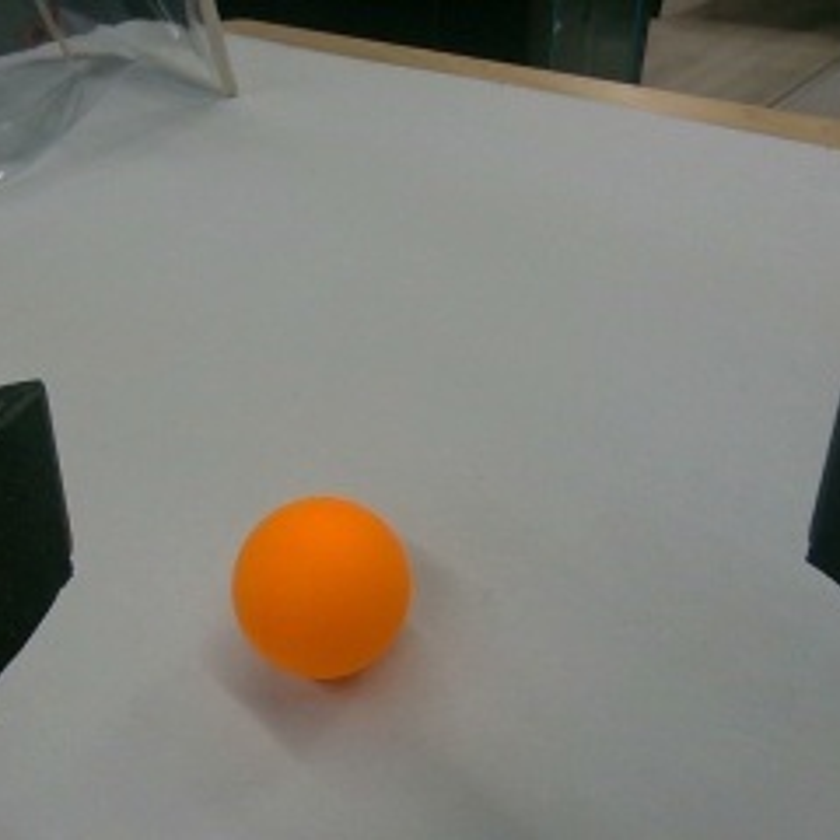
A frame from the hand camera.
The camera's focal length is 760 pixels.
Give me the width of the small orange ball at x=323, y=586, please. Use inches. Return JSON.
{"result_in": 1.5}

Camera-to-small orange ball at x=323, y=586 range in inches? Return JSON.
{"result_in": 6.3}

